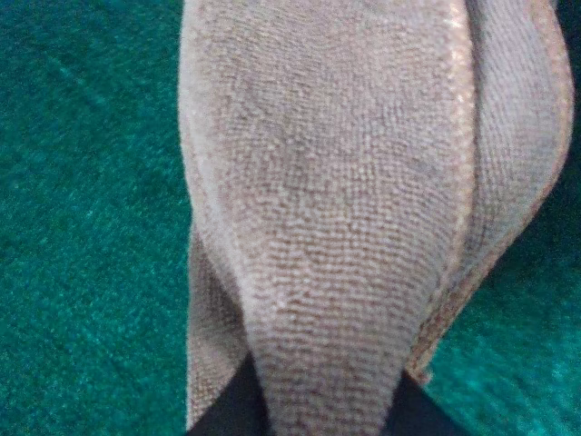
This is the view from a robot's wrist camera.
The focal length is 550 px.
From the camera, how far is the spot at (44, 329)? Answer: That's 21.9 cm.
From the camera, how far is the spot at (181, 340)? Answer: That's 21.0 cm.
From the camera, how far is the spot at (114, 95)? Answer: That's 20.7 cm.
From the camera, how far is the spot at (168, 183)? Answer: That's 20.6 cm.
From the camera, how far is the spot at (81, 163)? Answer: That's 21.1 cm.
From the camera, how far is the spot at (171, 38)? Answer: That's 20.2 cm.
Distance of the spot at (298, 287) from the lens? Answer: 8.5 cm from the camera.
